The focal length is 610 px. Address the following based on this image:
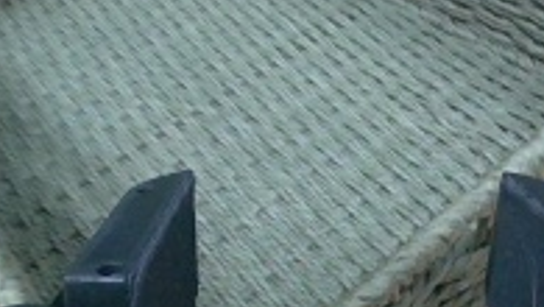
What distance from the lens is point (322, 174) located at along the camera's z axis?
0.898 ft

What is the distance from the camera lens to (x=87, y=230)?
0.27 metres

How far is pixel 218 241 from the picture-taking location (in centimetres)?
25.5

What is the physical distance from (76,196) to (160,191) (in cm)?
20.0

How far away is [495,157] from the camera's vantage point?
268mm

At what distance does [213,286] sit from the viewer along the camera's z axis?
0.786 ft

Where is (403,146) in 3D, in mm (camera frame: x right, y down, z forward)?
(61, -3, 280)

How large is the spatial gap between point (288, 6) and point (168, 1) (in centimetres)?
7.8

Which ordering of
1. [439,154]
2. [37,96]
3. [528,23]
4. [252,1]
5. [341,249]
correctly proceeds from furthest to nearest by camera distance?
[252,1] → [37,96] → [528,23] → [439,154] → [341,249]

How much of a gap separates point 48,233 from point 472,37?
23.6 cm

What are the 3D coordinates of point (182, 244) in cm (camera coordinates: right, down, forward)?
(-1.4, 1.4, 9.4)

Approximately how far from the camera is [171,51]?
1.165ft

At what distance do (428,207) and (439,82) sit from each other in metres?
0.08

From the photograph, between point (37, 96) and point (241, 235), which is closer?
point (241, 235)

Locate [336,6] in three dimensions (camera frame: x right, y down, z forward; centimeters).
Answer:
(3.8, -8.7, 36.7)

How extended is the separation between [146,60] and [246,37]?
0.193 feet

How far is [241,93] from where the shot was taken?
1.050 feet

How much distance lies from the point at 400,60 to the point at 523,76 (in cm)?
6.2

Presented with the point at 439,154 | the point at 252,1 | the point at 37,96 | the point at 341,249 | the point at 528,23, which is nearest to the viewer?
the point at 341,249

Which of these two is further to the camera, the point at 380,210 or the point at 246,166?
the point at 246,166

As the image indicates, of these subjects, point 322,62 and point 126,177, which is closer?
point 126,177

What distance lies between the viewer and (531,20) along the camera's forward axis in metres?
0.30

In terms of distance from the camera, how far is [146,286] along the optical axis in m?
0.07
